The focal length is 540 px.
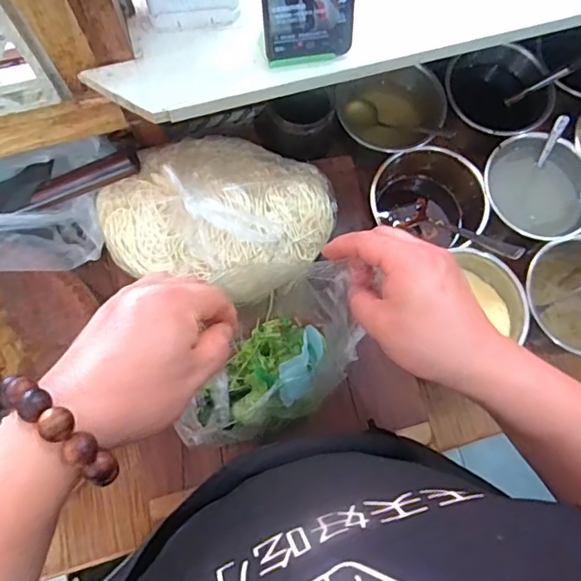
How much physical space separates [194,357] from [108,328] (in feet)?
0.179

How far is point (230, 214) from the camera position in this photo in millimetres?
546

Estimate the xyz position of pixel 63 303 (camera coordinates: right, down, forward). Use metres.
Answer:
(-0.239, 0.012, 0.575)

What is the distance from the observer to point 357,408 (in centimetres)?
59.1

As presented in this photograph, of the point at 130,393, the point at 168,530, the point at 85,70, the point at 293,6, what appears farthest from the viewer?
the point at 85,70

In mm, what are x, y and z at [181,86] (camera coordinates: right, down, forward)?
(-96, -180, 463)

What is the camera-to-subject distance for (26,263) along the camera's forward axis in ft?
1.885

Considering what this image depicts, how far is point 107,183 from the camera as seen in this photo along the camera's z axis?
22.89 inches

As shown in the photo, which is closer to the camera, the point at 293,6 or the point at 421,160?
the point at 293,6

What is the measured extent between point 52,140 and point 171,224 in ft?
0.494

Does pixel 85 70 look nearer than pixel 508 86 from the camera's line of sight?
Yes

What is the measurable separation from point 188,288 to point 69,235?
13.49 inches

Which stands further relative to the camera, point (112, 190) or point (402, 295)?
point (112, 190)

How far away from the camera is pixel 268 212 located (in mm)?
557

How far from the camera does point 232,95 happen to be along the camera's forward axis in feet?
1.539

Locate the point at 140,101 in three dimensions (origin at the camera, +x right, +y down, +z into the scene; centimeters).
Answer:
(-13.0, -16.5, 45.8)

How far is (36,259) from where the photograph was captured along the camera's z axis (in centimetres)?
57.7

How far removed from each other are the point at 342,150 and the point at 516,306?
11.33 inches

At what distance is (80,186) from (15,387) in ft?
1.066

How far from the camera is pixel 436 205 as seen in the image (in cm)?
73.5

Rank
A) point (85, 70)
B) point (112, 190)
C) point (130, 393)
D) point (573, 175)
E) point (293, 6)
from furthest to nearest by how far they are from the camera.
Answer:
point (573, 175)
point (112, 190)
point (85, 70)
point (293, 6)
point (130, 393)

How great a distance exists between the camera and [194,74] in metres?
0.466

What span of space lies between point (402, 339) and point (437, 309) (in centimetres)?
3.2
